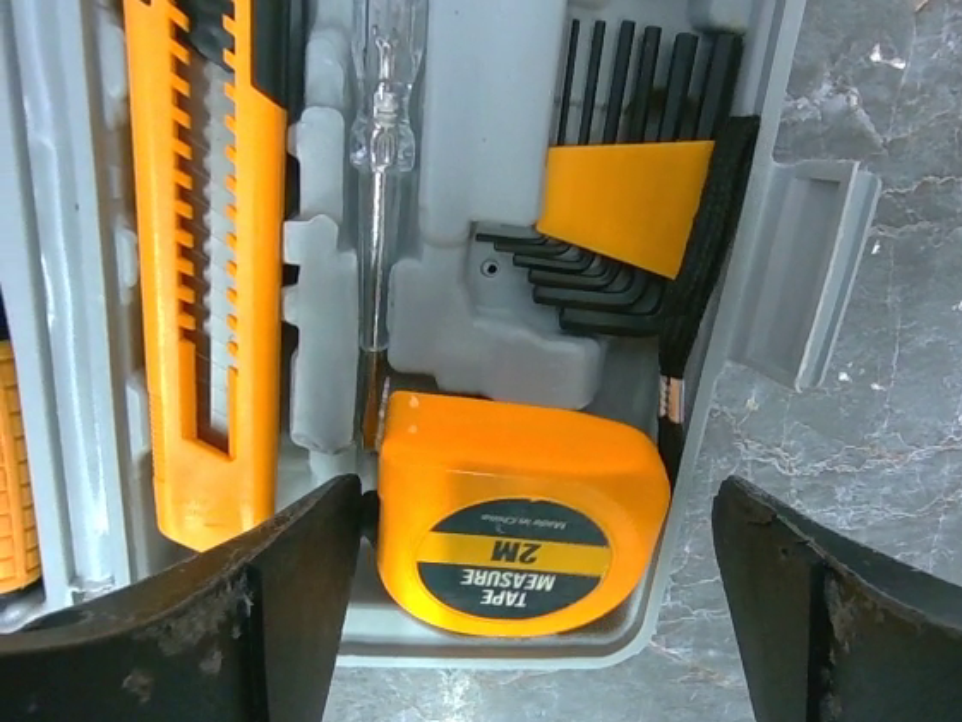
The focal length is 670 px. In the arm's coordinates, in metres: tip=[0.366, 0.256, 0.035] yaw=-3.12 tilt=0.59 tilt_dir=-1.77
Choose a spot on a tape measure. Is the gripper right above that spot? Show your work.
Tape measure: at (523, 513)
Going straight down, the gripper lands at: (536, 493)
Offset right in the image ≈ -0.005 m
Offset up in the image ≈ 0.004 m
Image right, in the arm's axes = (cos(yaw), sin(yaw)) = (cos(-3.12), sin(-3.12)) = (-1.000, -0.022)
Image up, in the arm's axes = (-sin(yaw), cos(yaw)) = (0.022, -1.000)
Move = offset right · image right + offset up · image up = -0.005 · (-1.000, -0.022) + 0.004 · (0.022, -1.000) = (0.005, -0.004) m
Target = tip + move = (0.366, 0.256) + (0.005, -0.004) = (0.371, 0.252) m
Length of the move = √(0.005² + (-0.004)²) = 0.006 m
Lined up (within 0.02 m)? 0.006 < 0.02, so yes
